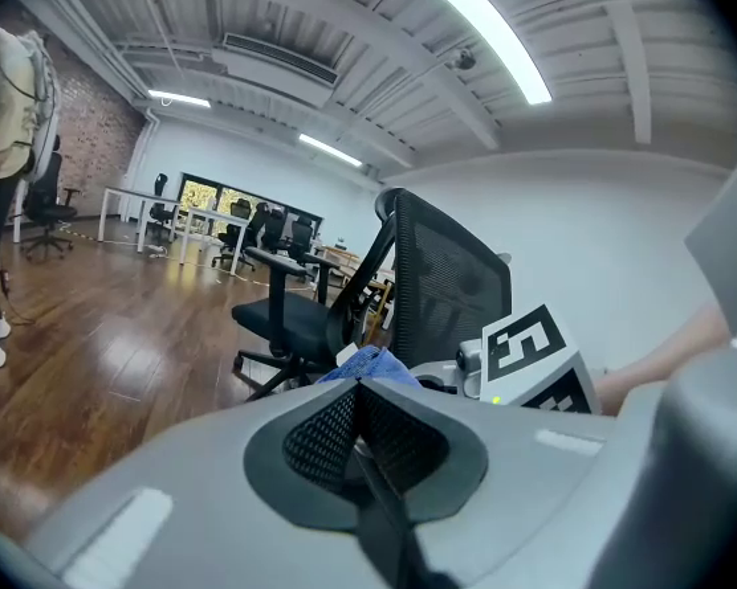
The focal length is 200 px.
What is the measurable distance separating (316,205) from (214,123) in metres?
2.776

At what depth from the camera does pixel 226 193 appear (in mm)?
3394

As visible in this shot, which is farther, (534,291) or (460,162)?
(460,162)

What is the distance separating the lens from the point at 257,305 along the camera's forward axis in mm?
870

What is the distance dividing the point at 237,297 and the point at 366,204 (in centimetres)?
362.8

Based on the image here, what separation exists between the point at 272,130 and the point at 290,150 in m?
0.545

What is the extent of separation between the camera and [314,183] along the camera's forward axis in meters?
4.061

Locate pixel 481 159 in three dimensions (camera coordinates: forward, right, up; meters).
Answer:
(2.189, 1.554, 1.782)

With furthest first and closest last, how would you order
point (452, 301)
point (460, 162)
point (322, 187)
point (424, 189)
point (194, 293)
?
point (322, 187), point (424, 189), point (460, 162), point (194, 293), point (452, 301)

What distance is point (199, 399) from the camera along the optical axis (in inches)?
27.27

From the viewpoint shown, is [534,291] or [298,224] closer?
[534,291]

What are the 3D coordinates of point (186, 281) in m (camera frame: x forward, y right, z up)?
(1.637, -1.907, 0.115)

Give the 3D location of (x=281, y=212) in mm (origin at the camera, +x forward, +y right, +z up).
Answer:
(3907, -1872, 1782)

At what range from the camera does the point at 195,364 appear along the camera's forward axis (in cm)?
85.4

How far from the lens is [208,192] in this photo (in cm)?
319.3

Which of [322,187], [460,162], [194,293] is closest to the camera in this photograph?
[194,293]

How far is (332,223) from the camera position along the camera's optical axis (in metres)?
4.554

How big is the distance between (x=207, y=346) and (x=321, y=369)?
2.471 ft

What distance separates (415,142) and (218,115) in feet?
12.168

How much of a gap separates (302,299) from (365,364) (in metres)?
1.067

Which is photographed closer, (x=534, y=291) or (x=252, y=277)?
(x=534, y=291)

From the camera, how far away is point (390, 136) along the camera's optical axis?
9.416 ft

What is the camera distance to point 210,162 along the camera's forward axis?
2897 mm
